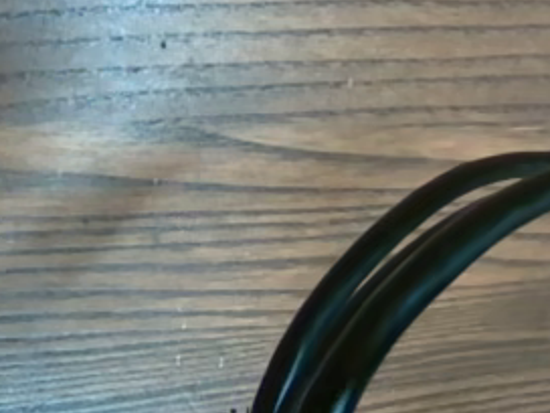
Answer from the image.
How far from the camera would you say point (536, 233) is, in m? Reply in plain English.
Relative to the camera, point (536, 233) sits at a depth of 0.226 meters.

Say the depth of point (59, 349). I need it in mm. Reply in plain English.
In camera coordinates, point (59, 349) has a depth of 169 millimeters.

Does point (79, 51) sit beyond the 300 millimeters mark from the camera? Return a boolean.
false

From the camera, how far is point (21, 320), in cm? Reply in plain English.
Point (21, 320) is at a depth of 16.4 centimeters.

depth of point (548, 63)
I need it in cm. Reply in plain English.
The depth of point (548, 63) is 21.6 centimeters.

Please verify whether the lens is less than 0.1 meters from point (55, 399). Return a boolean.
false

